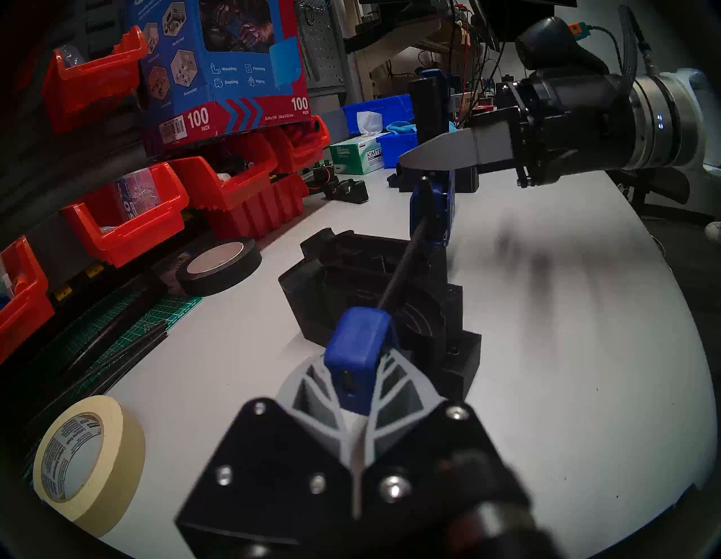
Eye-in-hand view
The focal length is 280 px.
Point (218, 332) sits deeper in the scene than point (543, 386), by 109 mm.
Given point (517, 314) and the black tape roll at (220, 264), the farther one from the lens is the black tape roll at (220, 264).
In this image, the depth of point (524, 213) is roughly 323 mm.
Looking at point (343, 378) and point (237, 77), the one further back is point (237, 77).
